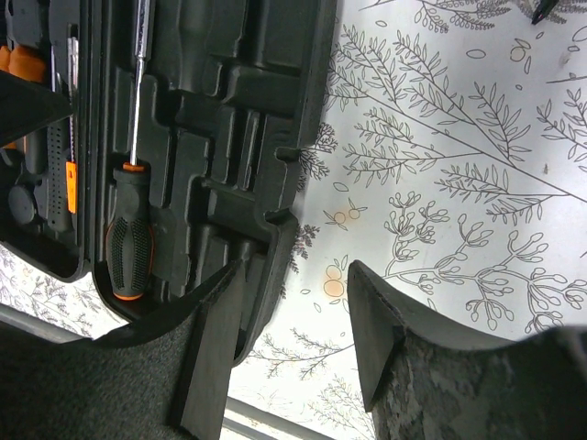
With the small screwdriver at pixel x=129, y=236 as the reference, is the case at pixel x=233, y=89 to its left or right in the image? right
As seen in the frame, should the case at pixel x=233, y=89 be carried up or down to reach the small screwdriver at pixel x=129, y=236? down
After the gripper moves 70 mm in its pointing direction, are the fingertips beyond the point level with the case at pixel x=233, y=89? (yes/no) no
